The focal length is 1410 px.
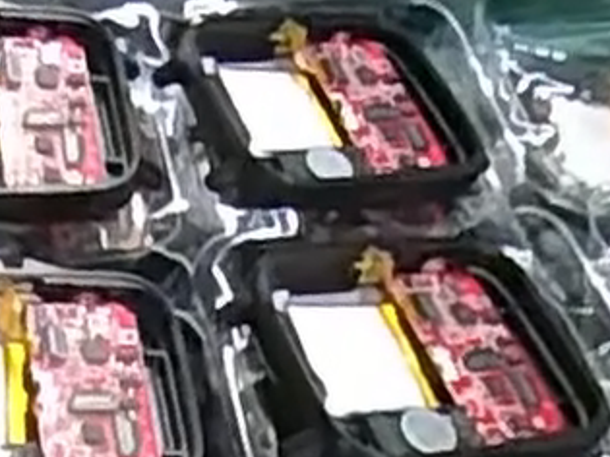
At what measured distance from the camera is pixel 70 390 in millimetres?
179

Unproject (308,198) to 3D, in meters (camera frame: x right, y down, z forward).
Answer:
(0.000, -0.004, 0.208)

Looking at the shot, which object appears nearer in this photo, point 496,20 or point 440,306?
point 440,306

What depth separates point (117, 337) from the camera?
0.613 feet

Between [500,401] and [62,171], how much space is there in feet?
0.23

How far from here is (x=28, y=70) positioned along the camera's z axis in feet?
0.69

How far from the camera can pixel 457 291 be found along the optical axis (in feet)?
0.67

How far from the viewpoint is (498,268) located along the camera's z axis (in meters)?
0.21

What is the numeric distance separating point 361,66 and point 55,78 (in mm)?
53

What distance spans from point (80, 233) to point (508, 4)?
0.10 m

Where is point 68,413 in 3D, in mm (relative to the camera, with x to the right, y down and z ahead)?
(-30, 23, 176)

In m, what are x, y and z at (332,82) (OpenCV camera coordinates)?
(0.004, -0.024, 0.230)

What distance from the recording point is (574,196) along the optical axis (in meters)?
0.23

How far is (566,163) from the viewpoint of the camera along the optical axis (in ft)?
0.78

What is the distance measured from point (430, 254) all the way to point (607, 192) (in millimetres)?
44

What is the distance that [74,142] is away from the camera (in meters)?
0.20

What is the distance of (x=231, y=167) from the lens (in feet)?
0.68

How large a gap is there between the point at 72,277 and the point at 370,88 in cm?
6.6

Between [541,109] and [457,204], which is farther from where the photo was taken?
[541,109]
